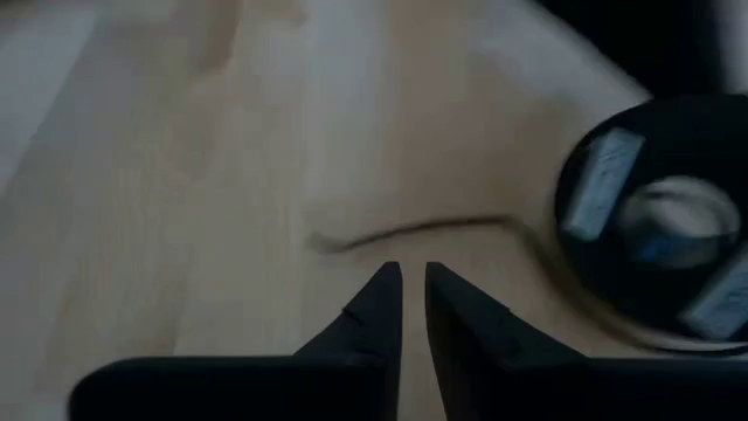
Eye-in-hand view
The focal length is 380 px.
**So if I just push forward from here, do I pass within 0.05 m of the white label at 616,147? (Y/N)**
N

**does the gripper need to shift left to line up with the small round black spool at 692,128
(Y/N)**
N

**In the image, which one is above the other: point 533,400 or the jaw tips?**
the jaw tips

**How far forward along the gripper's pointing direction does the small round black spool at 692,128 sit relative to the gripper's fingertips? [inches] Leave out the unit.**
0.5

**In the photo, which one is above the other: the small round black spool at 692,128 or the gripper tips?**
the small round black spool at 692,128

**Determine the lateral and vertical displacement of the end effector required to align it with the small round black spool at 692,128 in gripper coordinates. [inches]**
right 3.1, then up 1.6

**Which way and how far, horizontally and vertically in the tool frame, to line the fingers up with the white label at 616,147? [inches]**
right 2.4, then up 1.3

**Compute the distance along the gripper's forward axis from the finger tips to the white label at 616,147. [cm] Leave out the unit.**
1.7

